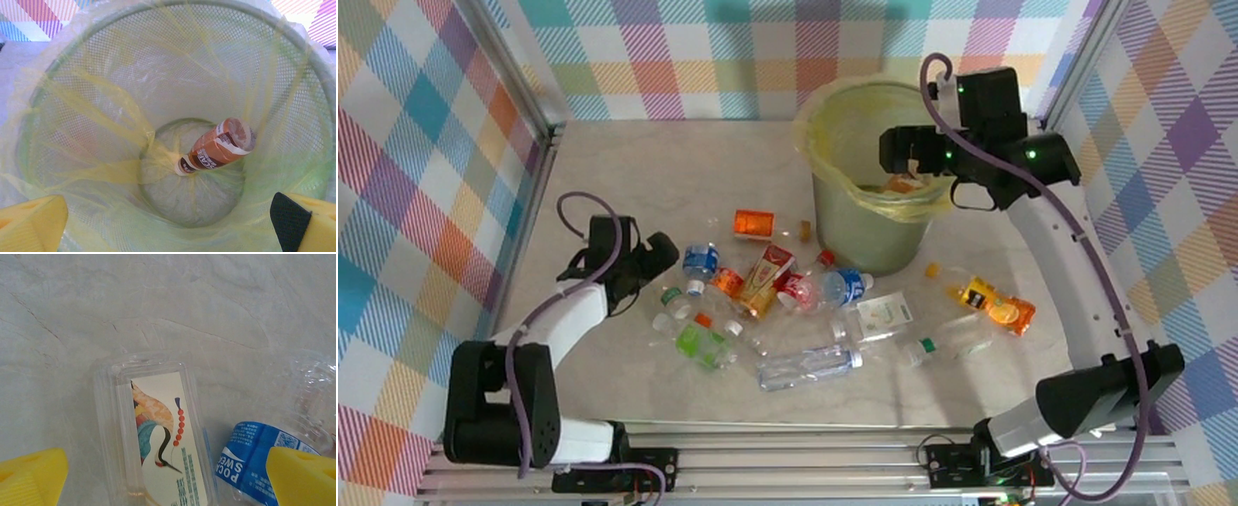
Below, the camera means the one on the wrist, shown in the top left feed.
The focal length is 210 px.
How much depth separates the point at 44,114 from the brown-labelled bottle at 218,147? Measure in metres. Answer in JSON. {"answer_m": 0.093}
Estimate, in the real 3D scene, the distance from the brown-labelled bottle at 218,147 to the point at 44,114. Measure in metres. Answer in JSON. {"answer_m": 0.221}
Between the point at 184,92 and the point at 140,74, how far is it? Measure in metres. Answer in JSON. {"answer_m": 0.092}
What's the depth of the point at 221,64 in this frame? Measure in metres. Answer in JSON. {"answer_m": 0.259}
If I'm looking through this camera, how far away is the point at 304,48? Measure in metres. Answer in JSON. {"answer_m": 0.161}
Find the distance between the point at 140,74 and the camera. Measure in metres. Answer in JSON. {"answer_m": 0.293}
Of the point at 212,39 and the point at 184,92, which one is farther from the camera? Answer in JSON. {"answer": "point at 184,92"}
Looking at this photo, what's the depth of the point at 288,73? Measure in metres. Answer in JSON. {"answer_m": 0.184}
